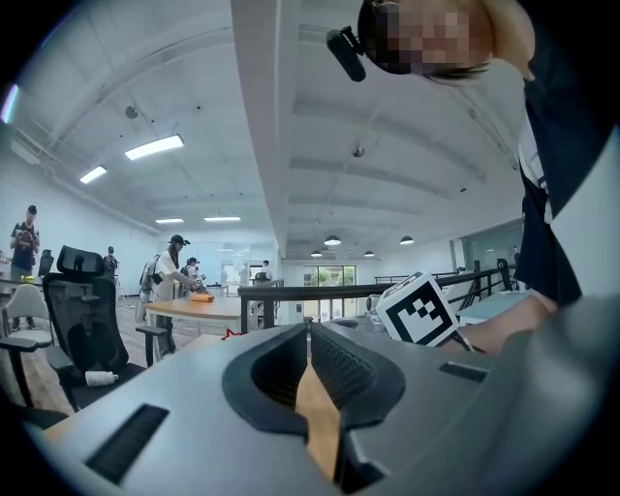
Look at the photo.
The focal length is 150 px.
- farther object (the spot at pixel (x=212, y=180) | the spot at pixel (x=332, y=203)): spot at pixel (x=332, y=203)
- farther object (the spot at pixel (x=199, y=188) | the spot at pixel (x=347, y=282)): spot at pixel (x=347, y=282)
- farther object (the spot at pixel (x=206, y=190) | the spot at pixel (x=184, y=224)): spot at pixel (x=184, y=224)
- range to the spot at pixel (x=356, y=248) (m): 6.78
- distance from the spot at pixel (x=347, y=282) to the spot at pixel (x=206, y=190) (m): 6.60
